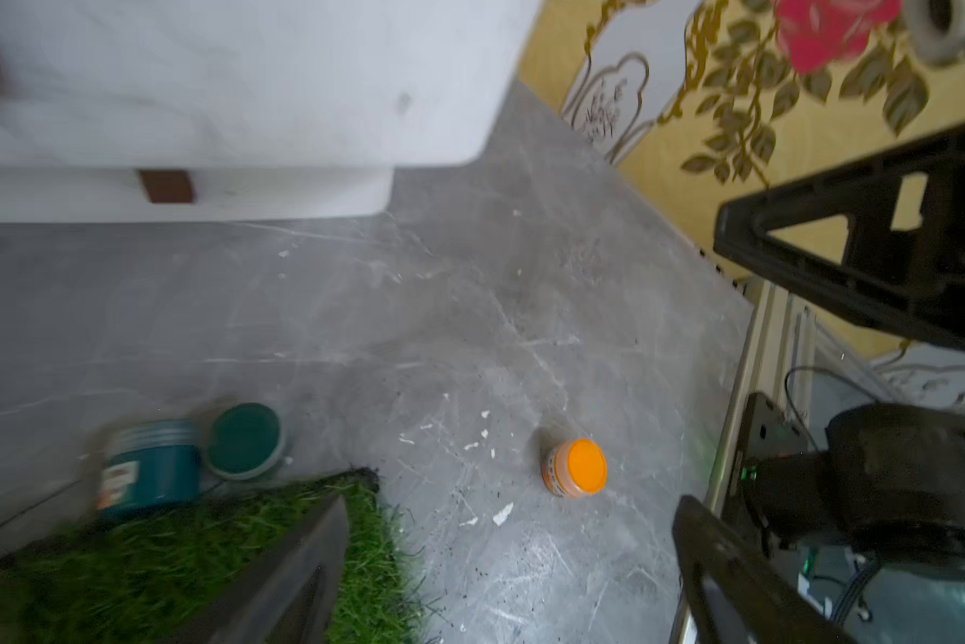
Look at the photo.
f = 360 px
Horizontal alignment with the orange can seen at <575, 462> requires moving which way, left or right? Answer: Right
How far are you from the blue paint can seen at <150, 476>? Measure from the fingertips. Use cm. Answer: 16.9 cm
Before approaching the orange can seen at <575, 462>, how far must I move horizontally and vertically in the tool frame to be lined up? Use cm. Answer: Right: 4.6 cm; down: 10.2 cm
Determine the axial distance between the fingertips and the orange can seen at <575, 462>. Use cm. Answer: 10.7 cm
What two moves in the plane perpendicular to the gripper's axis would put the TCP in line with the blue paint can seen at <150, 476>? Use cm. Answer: Left: 15.5 cm; down: 4.4 cm
